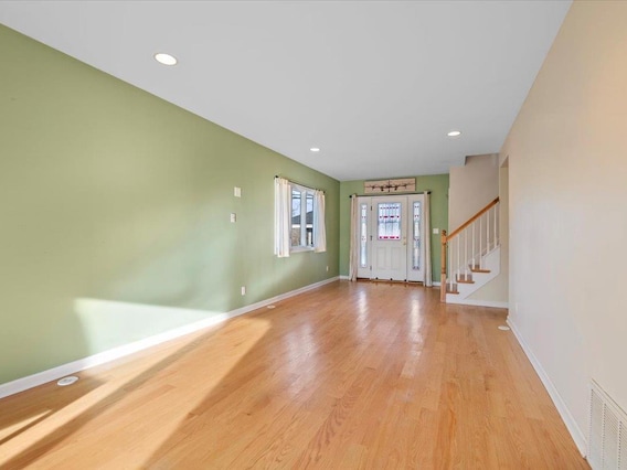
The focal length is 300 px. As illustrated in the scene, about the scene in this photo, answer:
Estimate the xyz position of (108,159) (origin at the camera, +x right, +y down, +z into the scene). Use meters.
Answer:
(-1.84, -0.68, 2.67)

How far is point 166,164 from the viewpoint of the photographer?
10.6ft

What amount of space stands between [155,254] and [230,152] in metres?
1.78

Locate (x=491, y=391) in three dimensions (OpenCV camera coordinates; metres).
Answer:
(1.31, 1.15, 2.23)

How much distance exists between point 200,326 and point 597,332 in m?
3.53

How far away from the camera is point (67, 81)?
2.39 meters

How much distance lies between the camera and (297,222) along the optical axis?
611 cm

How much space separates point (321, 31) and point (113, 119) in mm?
2018

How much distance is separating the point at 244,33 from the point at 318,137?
7.64 feet

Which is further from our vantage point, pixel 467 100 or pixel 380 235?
pixel 380 235

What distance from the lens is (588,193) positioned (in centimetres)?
157

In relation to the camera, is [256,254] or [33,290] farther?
[256,254]

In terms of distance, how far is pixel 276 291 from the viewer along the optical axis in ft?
17.0

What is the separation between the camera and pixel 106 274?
265cm

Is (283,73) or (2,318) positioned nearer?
(2,318)

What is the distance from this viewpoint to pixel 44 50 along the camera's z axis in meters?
2.26

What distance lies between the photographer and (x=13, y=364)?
2.10 metres

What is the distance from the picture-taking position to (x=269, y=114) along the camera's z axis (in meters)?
3.56

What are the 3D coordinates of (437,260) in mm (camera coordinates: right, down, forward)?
(2840, 596, 6911)

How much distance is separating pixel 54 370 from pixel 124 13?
2.65 metres

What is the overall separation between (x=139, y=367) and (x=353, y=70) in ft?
10.4

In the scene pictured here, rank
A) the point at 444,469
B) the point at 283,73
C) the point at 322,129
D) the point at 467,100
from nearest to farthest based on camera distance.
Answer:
1. the point at 444,469
2. the point at 283,73
3. the point at 467,100
4. the point at 322,129

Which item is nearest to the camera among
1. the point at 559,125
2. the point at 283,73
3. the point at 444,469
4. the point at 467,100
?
the point at 444,469
